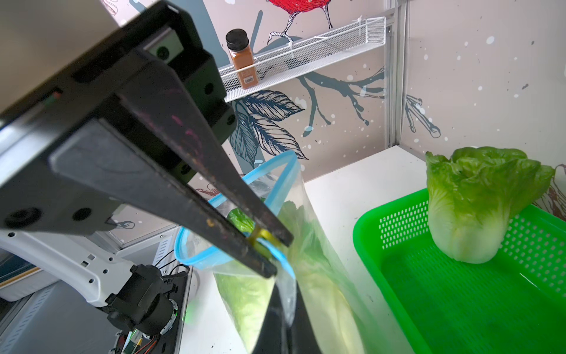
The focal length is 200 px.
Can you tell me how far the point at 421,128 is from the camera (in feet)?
2.023

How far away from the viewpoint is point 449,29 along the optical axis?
0.453 metres

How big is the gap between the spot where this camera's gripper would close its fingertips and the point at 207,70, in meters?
0.110

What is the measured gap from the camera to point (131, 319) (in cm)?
34.5

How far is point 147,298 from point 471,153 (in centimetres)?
61.2

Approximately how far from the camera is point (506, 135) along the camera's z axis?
0.418 m

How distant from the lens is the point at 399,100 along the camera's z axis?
648 mm

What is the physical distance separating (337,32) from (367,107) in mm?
253

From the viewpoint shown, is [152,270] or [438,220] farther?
[152,270]

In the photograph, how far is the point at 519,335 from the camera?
0.270 m

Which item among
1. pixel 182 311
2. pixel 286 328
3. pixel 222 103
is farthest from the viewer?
pixel 182 311

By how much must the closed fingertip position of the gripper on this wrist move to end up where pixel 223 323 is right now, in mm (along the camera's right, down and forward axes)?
(-123, 228, 304)

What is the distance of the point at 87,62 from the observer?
7.5 centimetres

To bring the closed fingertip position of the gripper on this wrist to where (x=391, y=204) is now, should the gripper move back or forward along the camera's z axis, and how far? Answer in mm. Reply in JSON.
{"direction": "forward", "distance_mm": 281}

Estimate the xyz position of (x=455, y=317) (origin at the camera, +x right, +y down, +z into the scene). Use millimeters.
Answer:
(262, 204, 303)

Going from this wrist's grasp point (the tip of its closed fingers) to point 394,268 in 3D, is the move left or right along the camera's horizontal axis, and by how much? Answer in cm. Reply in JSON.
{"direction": "right", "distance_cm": 21.2}

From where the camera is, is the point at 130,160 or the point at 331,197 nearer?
the point at 130,160

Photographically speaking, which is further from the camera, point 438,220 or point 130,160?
point 438,220

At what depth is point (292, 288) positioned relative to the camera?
0.079 metres

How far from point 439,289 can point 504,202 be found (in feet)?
0.531

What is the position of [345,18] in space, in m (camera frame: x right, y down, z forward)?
(0.163, -0.389, 0.528)

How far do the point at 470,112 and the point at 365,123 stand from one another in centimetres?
27.6

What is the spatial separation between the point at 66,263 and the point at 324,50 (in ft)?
2.098

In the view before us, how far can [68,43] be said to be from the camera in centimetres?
7.2

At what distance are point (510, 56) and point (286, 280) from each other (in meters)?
0.574

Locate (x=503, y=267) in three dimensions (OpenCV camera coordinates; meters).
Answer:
(0.369, 0.145, 0.332)

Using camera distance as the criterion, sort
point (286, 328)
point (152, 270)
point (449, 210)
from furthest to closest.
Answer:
point (152, 270), point (449, 210), point (286, 328)
